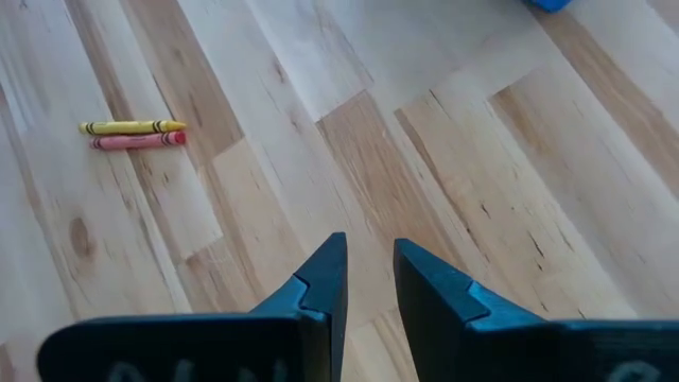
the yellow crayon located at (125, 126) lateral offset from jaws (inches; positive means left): 6.6
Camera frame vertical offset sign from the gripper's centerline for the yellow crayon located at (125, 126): up
